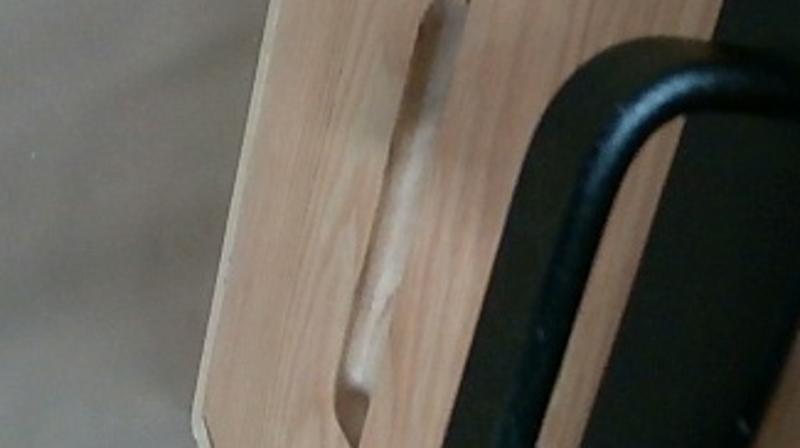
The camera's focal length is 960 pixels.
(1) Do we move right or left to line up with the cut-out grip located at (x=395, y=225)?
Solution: right
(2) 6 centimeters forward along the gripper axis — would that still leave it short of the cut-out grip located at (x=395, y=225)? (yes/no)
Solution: Yes.
